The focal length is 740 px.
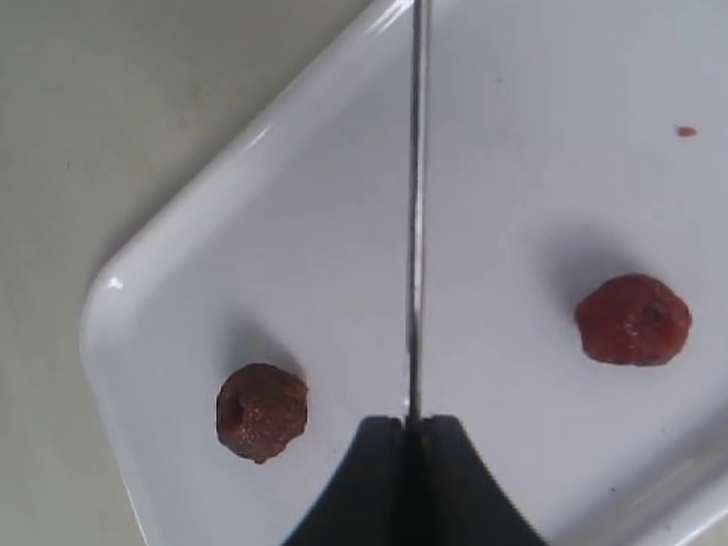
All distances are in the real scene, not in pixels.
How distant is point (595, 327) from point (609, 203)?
1.83 inches

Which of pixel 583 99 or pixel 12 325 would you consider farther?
pixel 12 325

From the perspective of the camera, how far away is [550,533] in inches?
7.79

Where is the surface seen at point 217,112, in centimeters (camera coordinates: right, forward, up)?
(-5.9, 30.8, 6.5)

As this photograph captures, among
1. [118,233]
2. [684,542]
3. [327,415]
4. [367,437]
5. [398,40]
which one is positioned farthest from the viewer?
[118,233]

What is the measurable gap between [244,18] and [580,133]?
160 millimetres

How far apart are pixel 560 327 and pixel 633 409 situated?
0.030m

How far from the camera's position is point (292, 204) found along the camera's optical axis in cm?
27.4

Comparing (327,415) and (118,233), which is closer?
(327,415)

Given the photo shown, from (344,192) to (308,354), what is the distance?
0.190 ft

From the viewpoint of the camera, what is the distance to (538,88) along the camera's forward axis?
0.234 m

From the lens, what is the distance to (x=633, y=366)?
0.647ft

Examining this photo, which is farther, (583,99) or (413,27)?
(413,27)

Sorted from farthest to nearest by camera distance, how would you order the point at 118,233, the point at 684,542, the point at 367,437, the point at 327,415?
the point at 118,233 > the point at 327,415 > the point at 684,542 > the point at 367,437

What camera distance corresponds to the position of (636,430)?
7.60 inches

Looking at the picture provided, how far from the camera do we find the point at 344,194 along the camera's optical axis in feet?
0.862

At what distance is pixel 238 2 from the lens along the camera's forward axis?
1.046ft

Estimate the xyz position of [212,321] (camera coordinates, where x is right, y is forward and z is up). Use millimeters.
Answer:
(-56, 279, -18)

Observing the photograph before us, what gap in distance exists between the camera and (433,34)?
261 mm

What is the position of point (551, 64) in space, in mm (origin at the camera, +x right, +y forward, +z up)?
(60, 234, 66)

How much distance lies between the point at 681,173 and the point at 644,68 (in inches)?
1.41

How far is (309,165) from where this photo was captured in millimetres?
275
